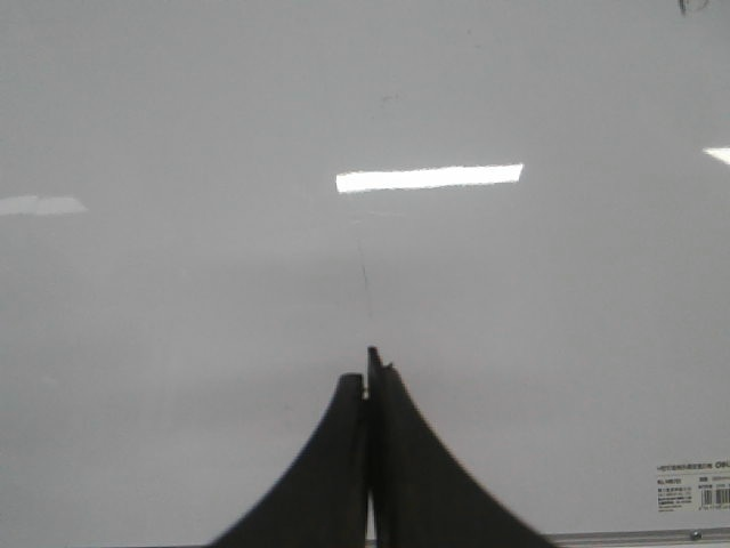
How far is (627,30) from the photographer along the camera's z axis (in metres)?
0.30

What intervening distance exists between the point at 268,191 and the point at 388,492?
0.845 feet

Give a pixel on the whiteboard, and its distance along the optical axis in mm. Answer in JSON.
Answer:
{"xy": [171, 320], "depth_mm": 325}

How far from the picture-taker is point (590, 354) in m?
0.32

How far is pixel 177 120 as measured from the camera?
31.9cm

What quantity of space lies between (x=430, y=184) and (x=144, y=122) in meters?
0.17

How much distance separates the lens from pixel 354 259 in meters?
0.32

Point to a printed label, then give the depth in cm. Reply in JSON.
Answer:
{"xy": [691, 480], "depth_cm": 32.1}

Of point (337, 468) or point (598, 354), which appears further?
point (598, 354)

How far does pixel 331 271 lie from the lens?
1.038 ft

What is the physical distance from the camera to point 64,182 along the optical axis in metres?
0.33

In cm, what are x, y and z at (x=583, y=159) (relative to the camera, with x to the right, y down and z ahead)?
(12.0, -5.5, 30.7)

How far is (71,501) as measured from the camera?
33.9 centimetres

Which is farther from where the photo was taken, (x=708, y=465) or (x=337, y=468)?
(x=708, y=465)

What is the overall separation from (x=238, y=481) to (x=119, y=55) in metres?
0.26

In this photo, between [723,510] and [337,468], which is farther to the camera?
[723,510]

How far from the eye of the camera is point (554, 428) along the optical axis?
32.4 centimetres

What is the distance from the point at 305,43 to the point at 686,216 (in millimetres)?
228

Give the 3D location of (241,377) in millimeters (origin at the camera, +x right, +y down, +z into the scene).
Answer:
(-69, 67, 325)
